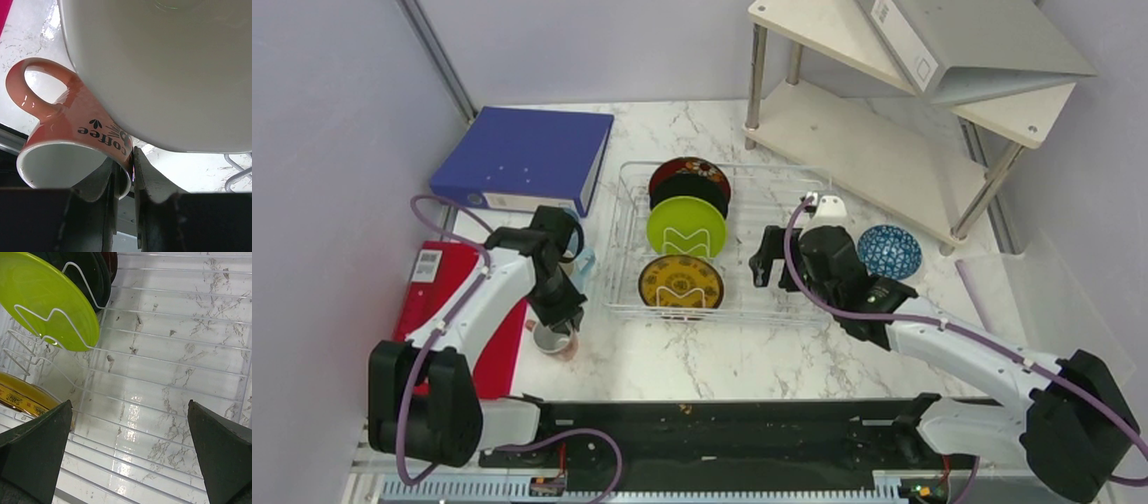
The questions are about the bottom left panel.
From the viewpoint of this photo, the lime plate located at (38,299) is 0.245 meters away.
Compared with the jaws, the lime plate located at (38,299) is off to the left.
